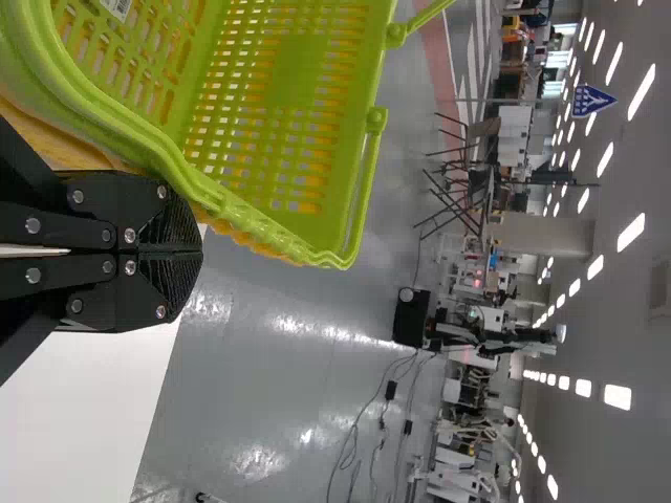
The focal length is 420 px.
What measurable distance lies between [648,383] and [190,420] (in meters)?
5.090

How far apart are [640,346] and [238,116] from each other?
19.545 feet

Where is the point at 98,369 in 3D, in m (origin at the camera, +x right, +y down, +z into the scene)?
(-0.222, 0.111, 0.376)

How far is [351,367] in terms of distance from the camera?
325.6cm

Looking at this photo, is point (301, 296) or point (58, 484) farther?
point (301, 296)

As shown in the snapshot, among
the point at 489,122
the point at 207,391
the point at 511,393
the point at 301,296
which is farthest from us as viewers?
the point at 511,393

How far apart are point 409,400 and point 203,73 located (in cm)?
573.2

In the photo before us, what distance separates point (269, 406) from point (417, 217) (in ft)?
10.137

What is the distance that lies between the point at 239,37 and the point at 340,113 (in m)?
0.144

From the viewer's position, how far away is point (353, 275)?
3048 mm

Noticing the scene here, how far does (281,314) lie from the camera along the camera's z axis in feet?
6.980

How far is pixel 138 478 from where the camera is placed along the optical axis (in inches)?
54.32

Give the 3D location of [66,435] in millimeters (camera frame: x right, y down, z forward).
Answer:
(-239, 163, 357)

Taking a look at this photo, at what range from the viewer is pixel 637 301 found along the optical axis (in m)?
5.130

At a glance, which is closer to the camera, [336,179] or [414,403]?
[336,179]

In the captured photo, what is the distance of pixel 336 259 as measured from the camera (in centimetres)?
31.8

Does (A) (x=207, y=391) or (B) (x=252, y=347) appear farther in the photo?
(B) (x=252, y=347)

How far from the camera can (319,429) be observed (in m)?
2.795

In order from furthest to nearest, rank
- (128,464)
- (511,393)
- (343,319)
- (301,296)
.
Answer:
1. (511,393)
2. (343,319)
3. (301,296)
4. (128,464)

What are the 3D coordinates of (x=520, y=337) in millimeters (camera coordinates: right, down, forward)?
(1711, 846, 3903)

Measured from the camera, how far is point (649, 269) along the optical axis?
4.976 metres

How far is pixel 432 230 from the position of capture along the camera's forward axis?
5.295 metres

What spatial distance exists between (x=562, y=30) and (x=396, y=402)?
8.039 m
